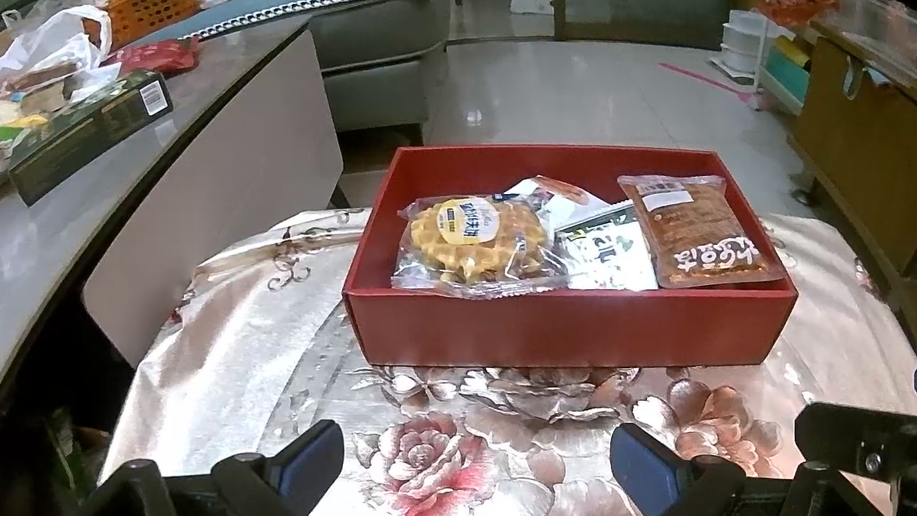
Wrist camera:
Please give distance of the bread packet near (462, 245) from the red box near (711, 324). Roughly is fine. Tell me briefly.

16 cm

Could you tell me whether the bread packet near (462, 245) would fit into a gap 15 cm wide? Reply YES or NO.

YES

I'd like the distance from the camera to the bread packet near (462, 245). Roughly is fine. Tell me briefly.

About 28 cm from the camera.

